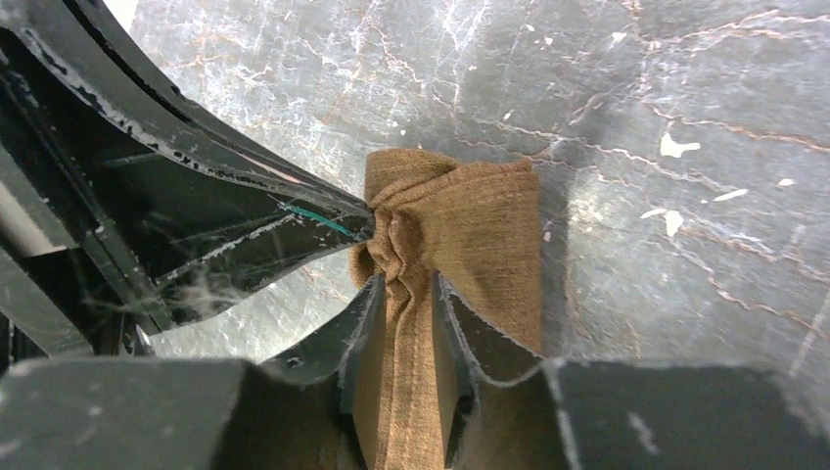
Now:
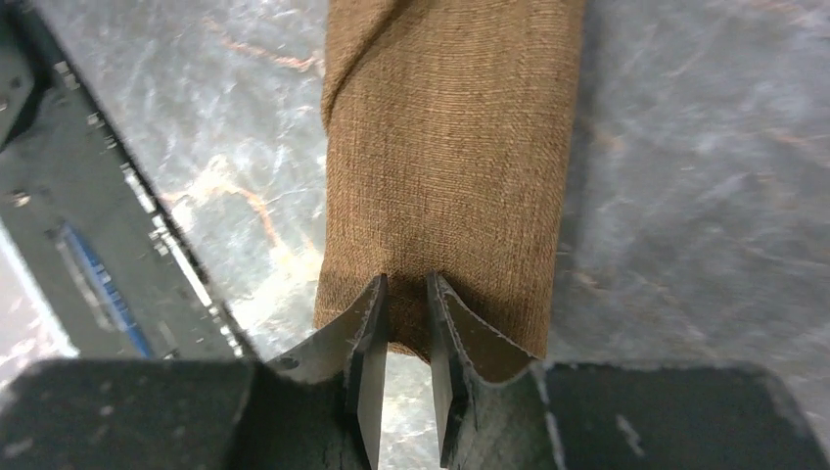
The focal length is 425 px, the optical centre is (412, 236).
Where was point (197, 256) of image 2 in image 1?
out of view
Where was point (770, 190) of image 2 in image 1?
out of view
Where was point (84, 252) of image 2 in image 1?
out of view
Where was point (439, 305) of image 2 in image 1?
on the gripper
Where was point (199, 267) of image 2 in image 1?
out of view
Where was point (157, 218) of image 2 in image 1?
out of view
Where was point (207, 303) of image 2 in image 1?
out of view
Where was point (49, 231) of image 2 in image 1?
out of view
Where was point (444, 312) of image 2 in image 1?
on the gripper
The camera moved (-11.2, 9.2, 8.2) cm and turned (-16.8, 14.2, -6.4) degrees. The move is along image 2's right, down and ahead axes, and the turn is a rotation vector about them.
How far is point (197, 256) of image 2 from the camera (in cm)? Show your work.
Match in image 1: out of view, so can't triangulate
Estimated depth ~ 20.7 cm
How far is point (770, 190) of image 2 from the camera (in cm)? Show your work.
Match in image 1: out of view, so can't triangulate
Estimated depth ~ 11.5 cm
